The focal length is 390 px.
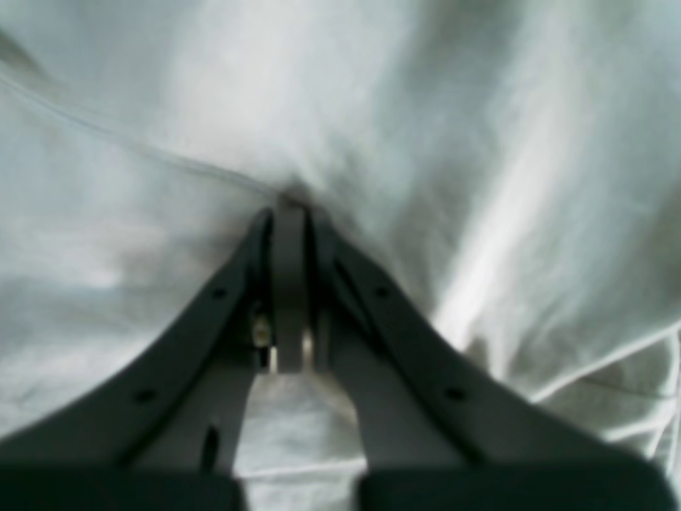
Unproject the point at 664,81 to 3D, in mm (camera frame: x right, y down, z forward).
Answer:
(85, -46, 110)

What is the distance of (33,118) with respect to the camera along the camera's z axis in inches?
4.08

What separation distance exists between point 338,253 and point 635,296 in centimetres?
9.3

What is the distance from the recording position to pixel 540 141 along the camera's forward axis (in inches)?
4.40

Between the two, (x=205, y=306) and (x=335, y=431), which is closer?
(x=205, y=306)

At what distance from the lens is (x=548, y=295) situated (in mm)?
124

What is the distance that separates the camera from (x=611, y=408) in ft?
0.44

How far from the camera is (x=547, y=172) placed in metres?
0.12

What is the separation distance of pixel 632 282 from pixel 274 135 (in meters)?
0.11

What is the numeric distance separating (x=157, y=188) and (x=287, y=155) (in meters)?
0.04

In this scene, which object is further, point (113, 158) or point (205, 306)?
point (113, 158)

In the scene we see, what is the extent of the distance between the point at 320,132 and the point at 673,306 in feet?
0.37

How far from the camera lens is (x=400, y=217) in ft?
0.37

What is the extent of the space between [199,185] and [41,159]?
0.05 meters

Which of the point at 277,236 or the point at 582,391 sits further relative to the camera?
the point at 582,391

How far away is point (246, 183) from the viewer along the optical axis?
0.372 ft

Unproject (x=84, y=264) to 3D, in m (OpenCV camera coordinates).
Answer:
(-0.081, 0.003, 0.115)

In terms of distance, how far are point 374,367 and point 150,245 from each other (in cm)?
8.2

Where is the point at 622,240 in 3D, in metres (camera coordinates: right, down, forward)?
(0.082, -0.004, 0.122)

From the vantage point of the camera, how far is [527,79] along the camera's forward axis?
0.11 meters

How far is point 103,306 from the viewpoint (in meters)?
0.12
